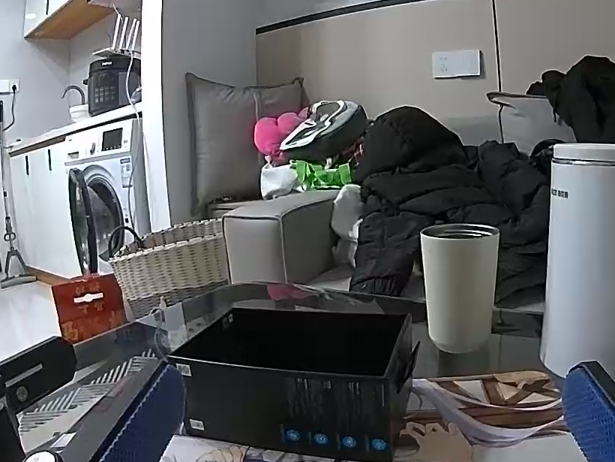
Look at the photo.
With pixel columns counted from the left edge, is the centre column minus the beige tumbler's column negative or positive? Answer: Negative.
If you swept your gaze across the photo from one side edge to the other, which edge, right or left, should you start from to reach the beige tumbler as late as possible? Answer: Left.
